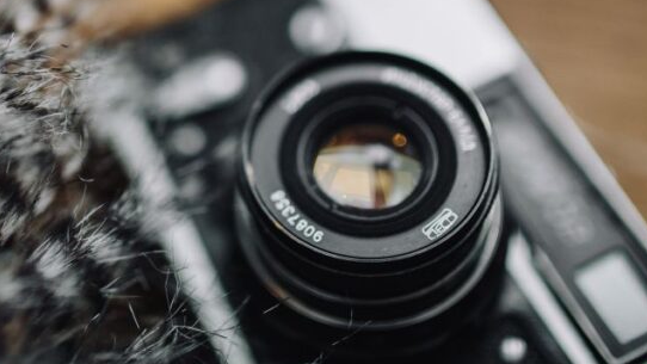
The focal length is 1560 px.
Input: How far off is the lens barrel at (368,220) from the spot at (320,133)? Use inches. Just the number.
Output: 0.9
Input: The lens glass element at (368,166) vs the spot at (572,13), which is nearer the lens?
Output: lens glass element at (368,166)
Input: Give the depth of the lens barrel at (368,220) relative to the camera. Use inches. Just the number.
Output: 10.7
Input: the spot at (0,51) further than 5 inches from cam
Output: Yes
Input: Is the separation between the spot at (320,133) and the camera under 22 inches?
Output: Yes
